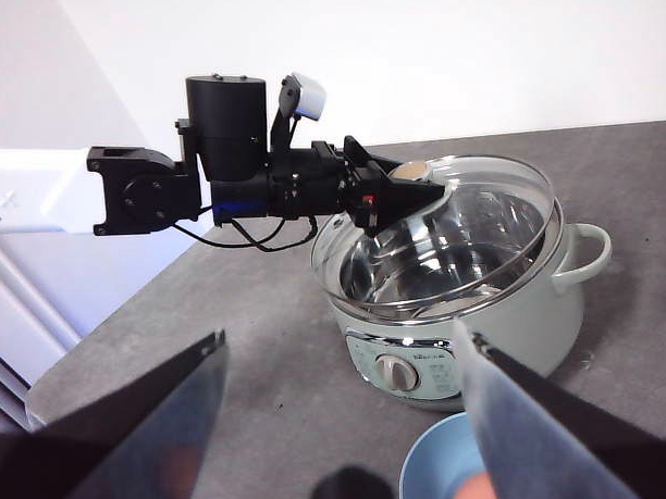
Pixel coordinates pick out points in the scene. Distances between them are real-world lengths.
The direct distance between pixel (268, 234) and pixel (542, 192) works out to 56.1 centimetres.
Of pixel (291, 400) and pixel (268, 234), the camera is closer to pixel (291, 400).
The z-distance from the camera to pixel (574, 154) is 73.8 centimetres.
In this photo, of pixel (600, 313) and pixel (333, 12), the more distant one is pixel (333, 12).
